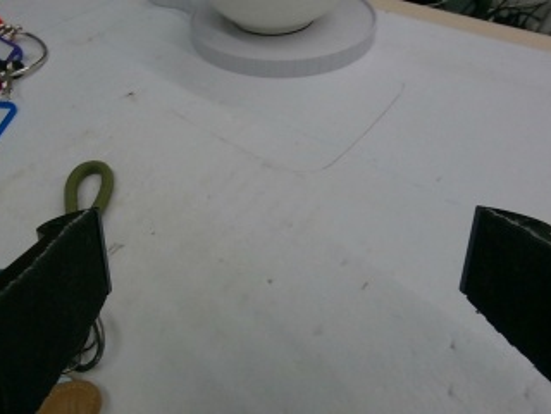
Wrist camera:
Between the spot at pixel [45, 26] and the spot at pixel [247, 247], the lens is nearest to the spot at pixel [247, 247].
The spot at pixel [55, 211] has a depth from the camera of 0.21m.
Seen from the camera, of the spot at pixel [300, 85] and the spot at pixel [81, 359] the further one is the spot at pixel [300, 85].
The distance between the lens and the spot at pixel [176, 318] is 0.17m.
The spot at pixel [534, 73] lies at roughly 0.30m from the camera.
The estimated distance from the spot at pixel [534, 73] to the spot at pixel [300, 85] is 0.18m.
